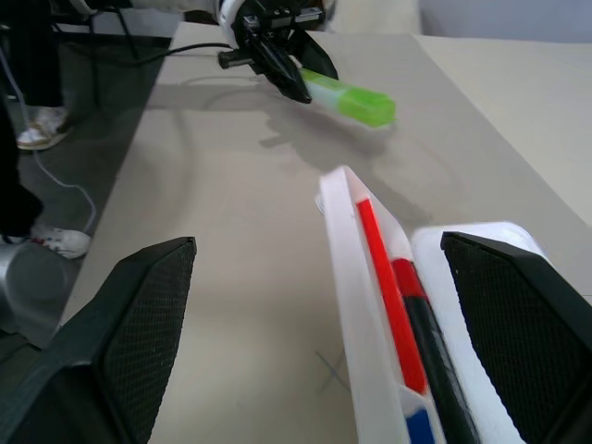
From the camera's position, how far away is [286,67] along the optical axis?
0.893 feet

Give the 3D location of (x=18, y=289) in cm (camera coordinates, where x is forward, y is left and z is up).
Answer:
(35.4, 26.8, -6.7)

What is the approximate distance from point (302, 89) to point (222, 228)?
0.12 m

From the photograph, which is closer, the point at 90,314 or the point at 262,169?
the point at 90,314

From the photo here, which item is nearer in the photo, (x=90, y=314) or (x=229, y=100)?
(x=90, y=314)

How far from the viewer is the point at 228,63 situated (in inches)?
11.74

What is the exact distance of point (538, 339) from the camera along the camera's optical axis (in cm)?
6.5

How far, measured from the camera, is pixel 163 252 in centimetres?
8.2

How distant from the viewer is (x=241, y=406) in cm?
16.2

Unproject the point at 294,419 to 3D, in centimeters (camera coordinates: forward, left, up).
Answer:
(15.8, -0.2, -8.6)

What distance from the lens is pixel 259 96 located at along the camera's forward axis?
371 mm

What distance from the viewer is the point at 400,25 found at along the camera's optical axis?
879mm

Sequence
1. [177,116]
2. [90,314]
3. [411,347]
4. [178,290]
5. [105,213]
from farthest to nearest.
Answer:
1. [177,116]
2. [105,213]
3. [411,347]
4. [178,290]
5. [90,314]

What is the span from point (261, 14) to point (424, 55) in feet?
1.03

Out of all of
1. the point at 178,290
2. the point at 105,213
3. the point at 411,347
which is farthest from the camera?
the point at 105,213

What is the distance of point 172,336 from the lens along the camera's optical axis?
0.262 ft

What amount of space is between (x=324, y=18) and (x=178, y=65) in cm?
19.4

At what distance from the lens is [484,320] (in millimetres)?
81

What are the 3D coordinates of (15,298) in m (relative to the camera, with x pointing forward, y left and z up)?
(0.349, 0.267, -0.074)

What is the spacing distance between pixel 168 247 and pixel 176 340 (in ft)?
0.07

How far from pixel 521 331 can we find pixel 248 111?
1.050ft

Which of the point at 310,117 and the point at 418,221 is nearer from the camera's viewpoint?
the point at 418,221

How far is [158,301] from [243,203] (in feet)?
0.62
